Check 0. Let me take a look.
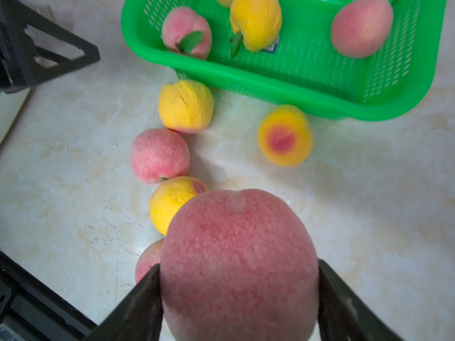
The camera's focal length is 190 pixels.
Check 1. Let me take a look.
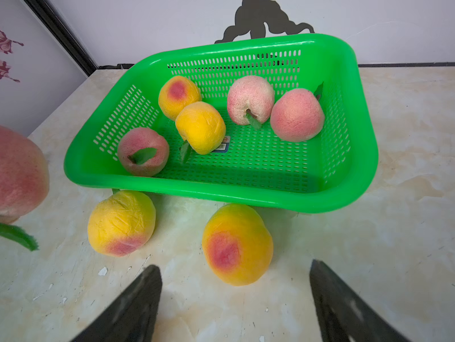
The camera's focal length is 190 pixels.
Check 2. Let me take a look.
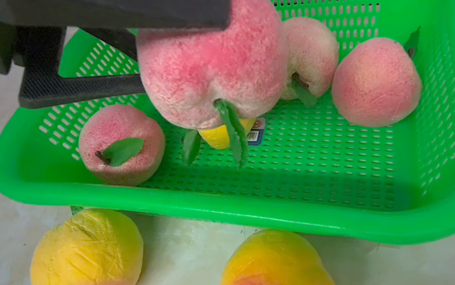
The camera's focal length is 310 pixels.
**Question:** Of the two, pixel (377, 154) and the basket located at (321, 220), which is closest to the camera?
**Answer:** the basket located at (321, 220)

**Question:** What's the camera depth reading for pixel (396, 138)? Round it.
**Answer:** 11 inches

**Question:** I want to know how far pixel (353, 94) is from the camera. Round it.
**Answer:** 10 inches

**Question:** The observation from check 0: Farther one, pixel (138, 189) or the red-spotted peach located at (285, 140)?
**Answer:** pixel (138, 189)

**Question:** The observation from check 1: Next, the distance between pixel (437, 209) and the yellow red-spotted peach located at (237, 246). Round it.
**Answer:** 9 inches

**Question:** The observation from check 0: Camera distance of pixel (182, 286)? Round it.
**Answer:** 3 inches

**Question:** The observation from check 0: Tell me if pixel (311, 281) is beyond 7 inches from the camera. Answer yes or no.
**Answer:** no

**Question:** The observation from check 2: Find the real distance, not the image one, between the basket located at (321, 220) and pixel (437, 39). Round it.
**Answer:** 7 inches

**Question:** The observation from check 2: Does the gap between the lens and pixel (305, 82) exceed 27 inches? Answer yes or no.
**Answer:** no

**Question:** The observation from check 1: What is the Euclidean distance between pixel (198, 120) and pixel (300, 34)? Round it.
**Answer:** 8 inches

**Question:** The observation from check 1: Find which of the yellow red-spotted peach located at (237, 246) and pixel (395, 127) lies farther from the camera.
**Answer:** pixel (395, 127)

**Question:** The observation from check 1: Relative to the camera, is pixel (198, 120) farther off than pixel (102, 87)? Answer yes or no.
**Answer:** no

